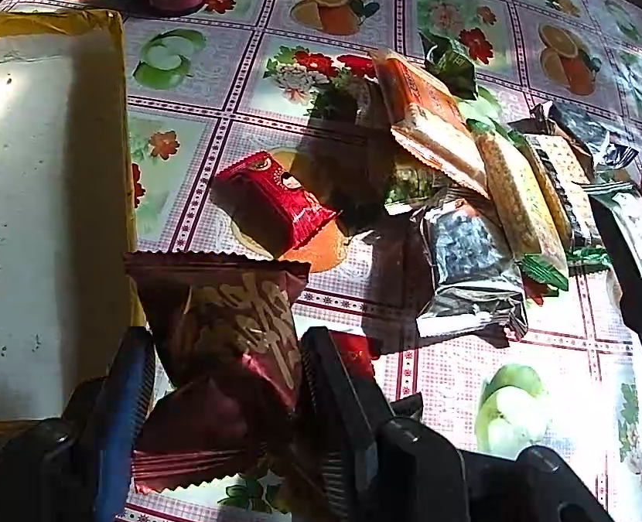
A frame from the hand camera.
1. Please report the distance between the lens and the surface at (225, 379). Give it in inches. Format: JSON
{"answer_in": 3.7}
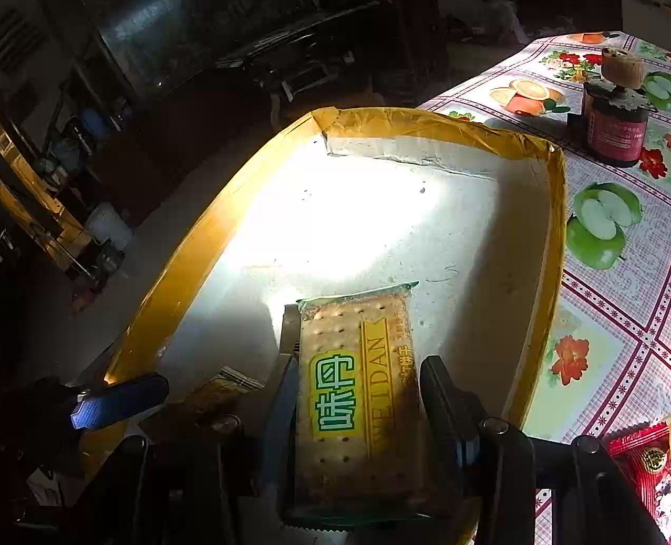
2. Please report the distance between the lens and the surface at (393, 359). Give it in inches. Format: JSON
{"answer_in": 4.8}
